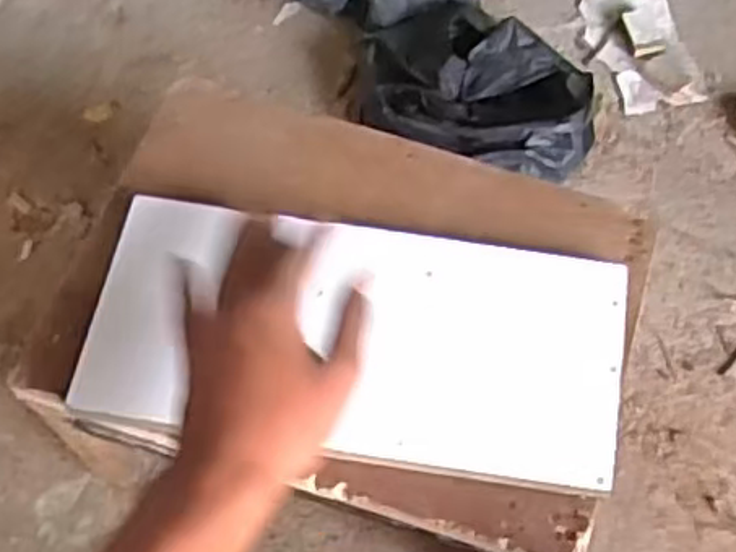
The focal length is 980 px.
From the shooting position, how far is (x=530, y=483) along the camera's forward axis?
0.506 m

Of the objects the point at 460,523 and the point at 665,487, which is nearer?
the point at 460,523

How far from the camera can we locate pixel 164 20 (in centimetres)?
92.7

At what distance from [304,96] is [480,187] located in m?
0.339

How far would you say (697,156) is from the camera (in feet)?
2.821

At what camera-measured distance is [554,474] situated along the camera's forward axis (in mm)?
507

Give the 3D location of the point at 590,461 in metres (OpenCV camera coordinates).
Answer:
(0.118, 0.098, 0.509)

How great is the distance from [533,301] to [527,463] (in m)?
0.094

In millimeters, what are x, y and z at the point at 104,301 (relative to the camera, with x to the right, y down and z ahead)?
(-140, 14, 549)

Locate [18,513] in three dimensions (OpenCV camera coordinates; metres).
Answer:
(-0.245, 0.170, 0.730)

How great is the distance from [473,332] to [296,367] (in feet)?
0.444

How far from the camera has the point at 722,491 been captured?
2.388 feet

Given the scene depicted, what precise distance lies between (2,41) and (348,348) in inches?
23.76

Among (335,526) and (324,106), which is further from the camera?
(324,106)

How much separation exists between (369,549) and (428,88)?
373 millimetres

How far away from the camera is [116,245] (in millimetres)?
565

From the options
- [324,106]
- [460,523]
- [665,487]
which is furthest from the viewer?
[324,106]

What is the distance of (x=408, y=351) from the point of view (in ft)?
1.779

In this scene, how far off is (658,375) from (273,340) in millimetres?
417

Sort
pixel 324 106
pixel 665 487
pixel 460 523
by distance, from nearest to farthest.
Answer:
pixel 460 523
pixel 665 487
pixel 324 106

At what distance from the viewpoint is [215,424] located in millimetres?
431

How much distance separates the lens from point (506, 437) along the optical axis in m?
0.520

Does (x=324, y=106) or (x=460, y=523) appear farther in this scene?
(x=324, y=106)
